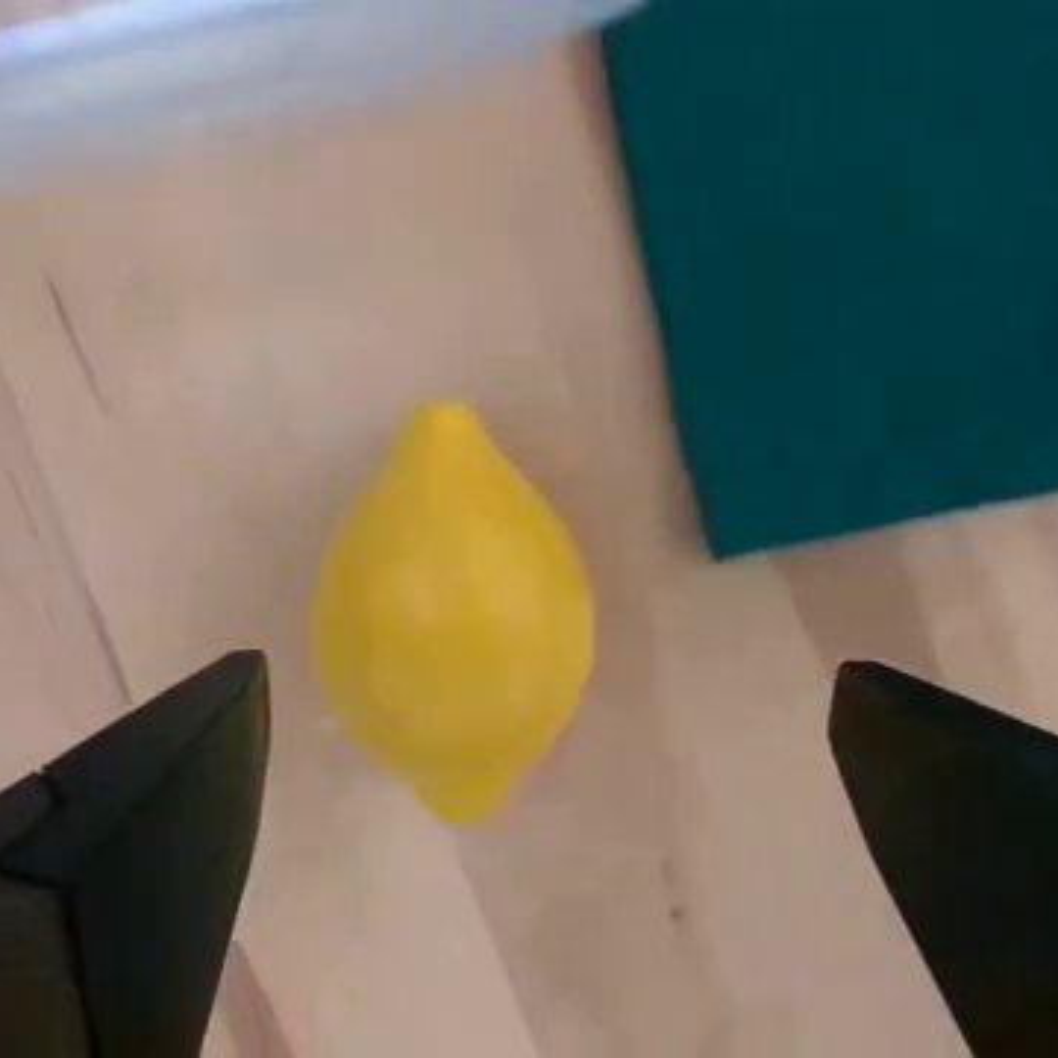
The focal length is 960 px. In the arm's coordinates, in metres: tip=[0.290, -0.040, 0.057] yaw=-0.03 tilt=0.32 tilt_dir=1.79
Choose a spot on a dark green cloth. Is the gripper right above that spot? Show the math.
Dark green cloth: pixel (894, 151)
Spot straight below the gripper: (542, 653)
Error right in the image ≈ 0.059 m
Error up in the image ≈ 0.080 m
Image right, in the arm's axes = (cos(yaw), sin(yaw)) = (cos(-0.03), sin(-0.03)) = (1.000, -0.030)
Image up, in the arm's axes = (-sin(yaw), cos(yaw)) = (0.030, 1.000)
Move = error right × image right + error up × image up = 0.059 × (1.000, -0.030) + 0.080 × (0.030, 1.000) = (0.061, 0.078) m
Goal = tip + move = (0.290, -0.040) + (0.061, 0.078) = (0.351, 0.038) m
Length of the move = √(0.061² + 0.078²) = 0.099 m
Lined up (within 0.02 m)? 0.099 ≥ 0.02, so no
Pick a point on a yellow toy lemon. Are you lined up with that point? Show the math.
Yellow toy lemon: pixel (451, 606)
Spot straight below the gripper: (542, 653)
Error right in the image ≈ -0.013 m
Error up in the image ≈ 0.007 m
Image right, in the arm's axes = (cos(yaw), sin(yaw)) = (cos(-0.03), sin(-0.03)) = (1.000, -0.030)
Image up, in the arm's axes = (-sin(yaw), cos(yaw)) = (0.030, 1.000)
Move = error right × image right + error up × image up = -0.013 × (1.000, -0.030) + 0.007 × (0.030, 1.000) = (-0.013, 0.007) m
Goal = tip + move = (0.290, -0.040) + (-0.013, 0.007) = (0.277, -0.033) m
Length of the move = √((-0.013)² + 0.007²) = 0.015 m
Lined up (within 0.02 m)? 0.015 < 0.02, so yes
